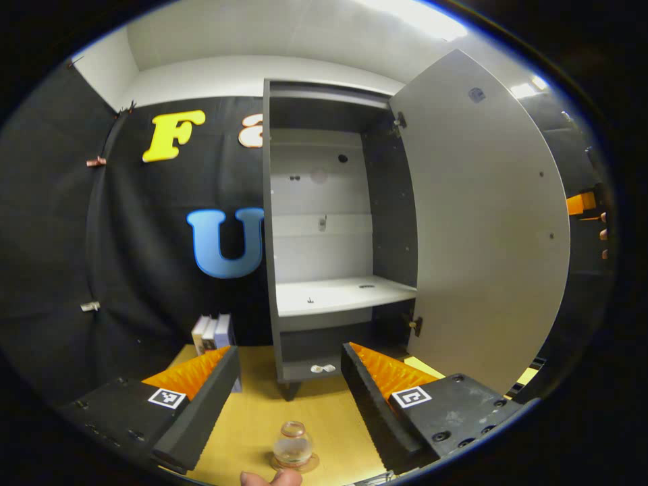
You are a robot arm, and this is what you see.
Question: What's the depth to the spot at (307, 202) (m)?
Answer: 0.707

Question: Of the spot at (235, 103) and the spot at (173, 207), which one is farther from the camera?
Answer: spot at (235, 103)

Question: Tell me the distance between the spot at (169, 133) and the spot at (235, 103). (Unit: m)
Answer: 0.367

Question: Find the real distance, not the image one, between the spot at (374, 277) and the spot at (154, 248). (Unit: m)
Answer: 0.834

